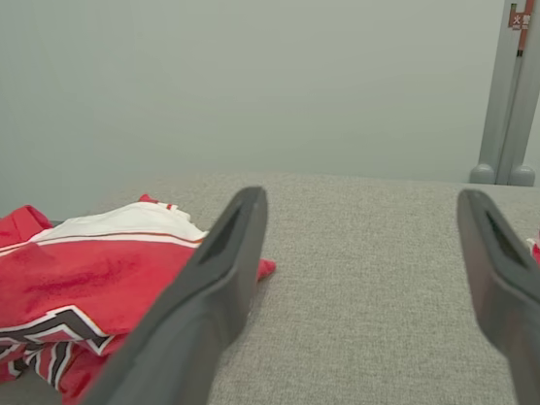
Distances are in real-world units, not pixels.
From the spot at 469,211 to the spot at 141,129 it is 80.1 cm.
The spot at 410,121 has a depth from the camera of 74.1 cm.
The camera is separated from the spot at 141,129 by 84.1 cm.
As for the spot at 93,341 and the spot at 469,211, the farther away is the spot at 93,341.
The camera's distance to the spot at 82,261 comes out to 24.4 cm.
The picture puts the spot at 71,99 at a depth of 83.8 cm.
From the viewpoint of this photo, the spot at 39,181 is 93.5 cm away.
